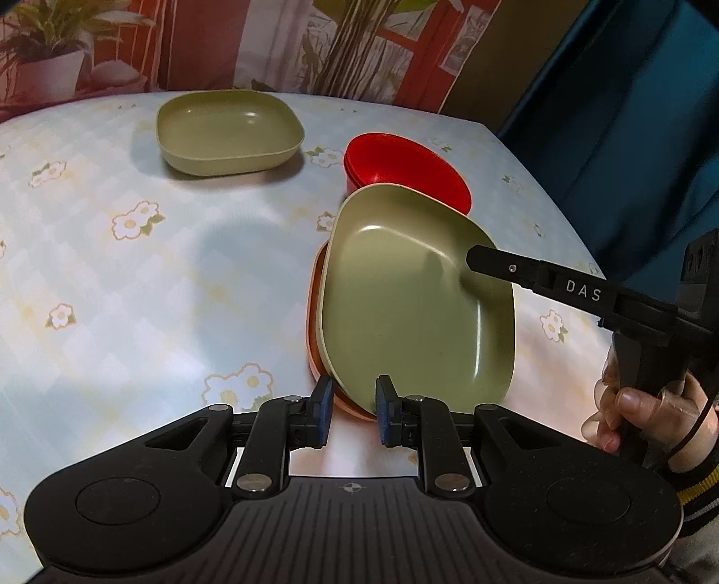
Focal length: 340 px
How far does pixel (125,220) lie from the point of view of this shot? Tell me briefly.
22 cm from the camera.
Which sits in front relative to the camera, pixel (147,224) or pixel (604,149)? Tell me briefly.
That's pixel (147,224).
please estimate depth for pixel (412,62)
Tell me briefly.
Close to 47 cm.
